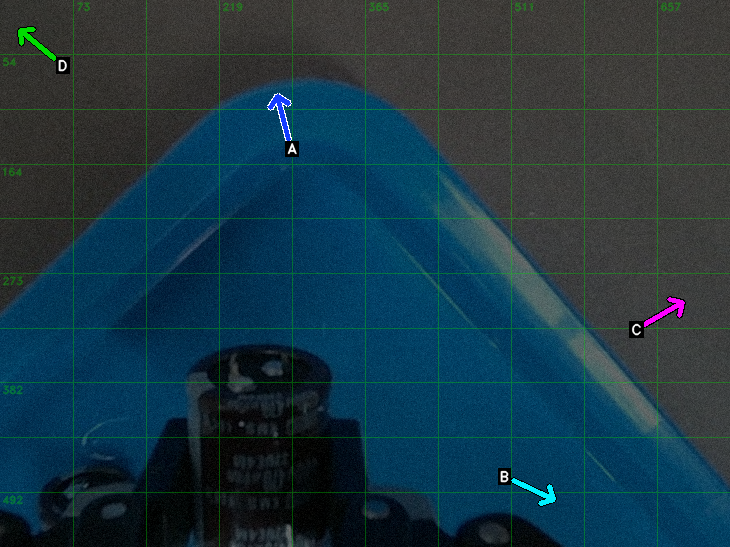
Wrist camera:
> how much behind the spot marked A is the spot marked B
74 millimetres
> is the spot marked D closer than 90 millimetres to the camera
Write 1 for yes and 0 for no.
0
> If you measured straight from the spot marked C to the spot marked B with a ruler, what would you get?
73 millimetres
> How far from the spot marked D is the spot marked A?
83 millimetres
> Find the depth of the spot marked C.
207 millimetres
